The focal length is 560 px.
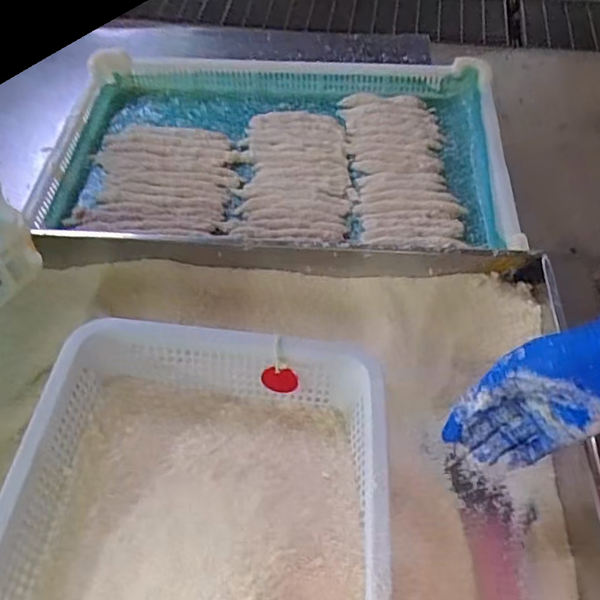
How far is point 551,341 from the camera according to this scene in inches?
15.99

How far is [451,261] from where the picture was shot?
0.58 m

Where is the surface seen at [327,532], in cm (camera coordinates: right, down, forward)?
(2.0, 16.8, 40.5)

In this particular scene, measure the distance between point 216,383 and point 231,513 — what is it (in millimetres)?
137

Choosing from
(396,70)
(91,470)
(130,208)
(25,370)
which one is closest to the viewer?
(91,470)

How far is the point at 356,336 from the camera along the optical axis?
595mm

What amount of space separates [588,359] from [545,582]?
8.25 inches

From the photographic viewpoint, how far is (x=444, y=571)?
457 mm

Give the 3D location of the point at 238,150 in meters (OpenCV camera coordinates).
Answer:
(-0.086, -0.210, 0.783)

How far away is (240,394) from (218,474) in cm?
9.9

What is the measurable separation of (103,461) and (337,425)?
20.3 centimetres

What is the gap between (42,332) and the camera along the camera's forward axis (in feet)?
2.03

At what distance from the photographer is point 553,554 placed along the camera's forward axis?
0.47 meters

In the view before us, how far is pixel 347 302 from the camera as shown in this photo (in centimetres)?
60.7

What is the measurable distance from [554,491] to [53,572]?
424mm

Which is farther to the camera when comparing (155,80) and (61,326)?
(155,80)

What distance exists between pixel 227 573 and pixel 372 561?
3.88 inches

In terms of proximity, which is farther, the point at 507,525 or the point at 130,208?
the point at 130,208

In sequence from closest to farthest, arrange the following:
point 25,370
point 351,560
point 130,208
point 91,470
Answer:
point 351,560 < point 91,470 < point 25,370 < point 130,208

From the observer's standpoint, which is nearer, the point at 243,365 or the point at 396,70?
the point at 243,365

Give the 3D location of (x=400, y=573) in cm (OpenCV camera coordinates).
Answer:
(7.8, 21.3, 43.5)

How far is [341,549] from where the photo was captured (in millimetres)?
397

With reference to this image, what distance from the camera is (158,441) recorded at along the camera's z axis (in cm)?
47.6
